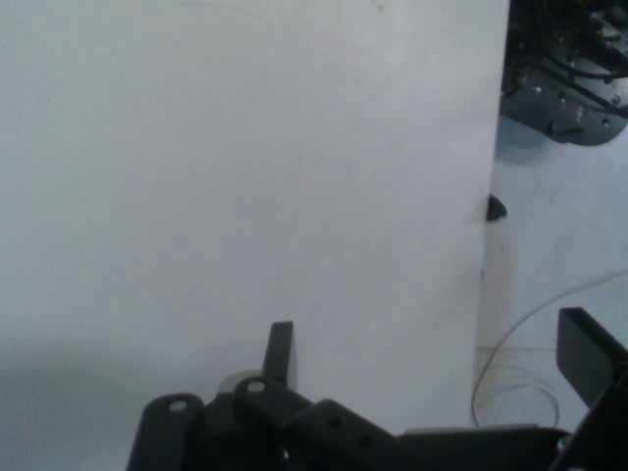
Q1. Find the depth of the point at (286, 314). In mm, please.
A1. 351 mm.

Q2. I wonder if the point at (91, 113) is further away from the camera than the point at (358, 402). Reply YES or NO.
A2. NO.

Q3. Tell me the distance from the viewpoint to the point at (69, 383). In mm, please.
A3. 339 mm.

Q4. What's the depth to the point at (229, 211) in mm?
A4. 337 mm.

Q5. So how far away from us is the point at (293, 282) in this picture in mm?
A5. 349 mm.

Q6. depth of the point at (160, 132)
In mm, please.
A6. 326 mm.

